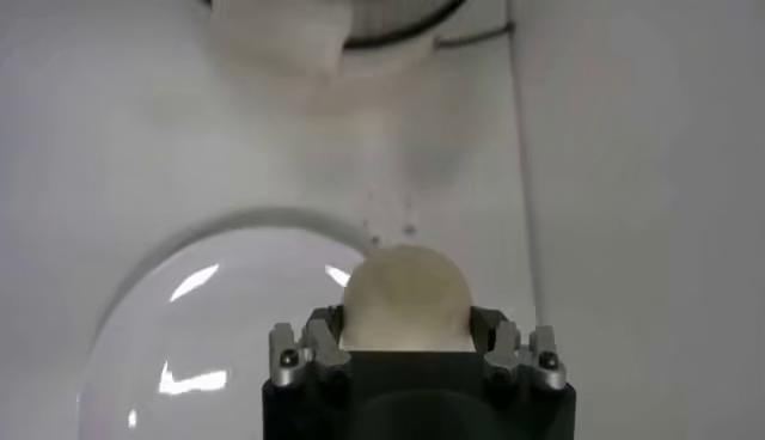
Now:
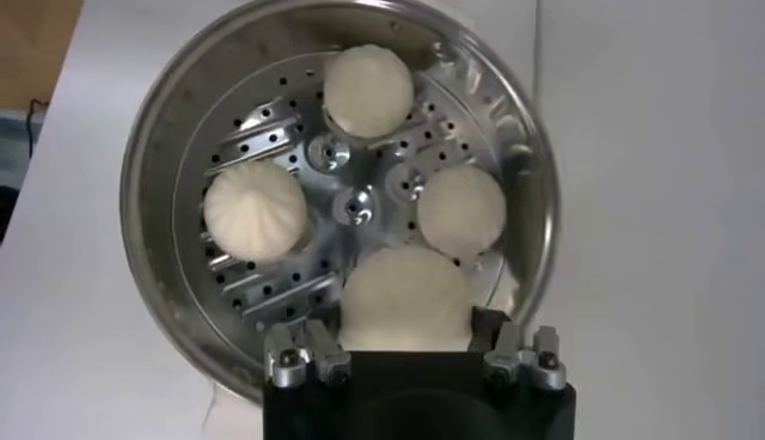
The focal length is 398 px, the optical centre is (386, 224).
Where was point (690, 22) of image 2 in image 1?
out of view
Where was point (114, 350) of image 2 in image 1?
[97, 95]
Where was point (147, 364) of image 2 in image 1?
[138, 106]
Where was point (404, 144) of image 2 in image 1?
out of view
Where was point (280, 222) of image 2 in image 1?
out of view
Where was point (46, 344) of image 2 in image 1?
[17, 92]
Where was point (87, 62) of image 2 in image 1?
out of view
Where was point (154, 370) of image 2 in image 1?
[147, 111]
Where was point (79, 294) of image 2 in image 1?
[41, 40]
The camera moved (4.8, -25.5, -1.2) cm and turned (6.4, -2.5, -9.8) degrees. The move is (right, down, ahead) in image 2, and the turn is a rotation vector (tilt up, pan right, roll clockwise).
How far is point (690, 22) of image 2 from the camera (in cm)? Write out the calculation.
Match in image 1: out of view, so can't triangulate
Depth by eye ≈ 65.4 cm
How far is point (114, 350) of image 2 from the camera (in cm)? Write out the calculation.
Match in image 1: (97, 95)
Lens distortion: small
Without the rotation = (97, 95) rotated by (-6.4, 2.5, 9.8) degrees = (153, 103)
Shift in y = 103 − 350 = -247 px
Pixels from centre = 103 − 224 = -121 px
Depth = (focal length × move down − pixels from centre × move ahead) ÷ shift = (398 × (-25.5) − (-121) × (-1.2)) ÷ (-247) = (-10149 − 145.2) ÷ (-247) = -10294.2 ÷ (-247) = 41.7 cm
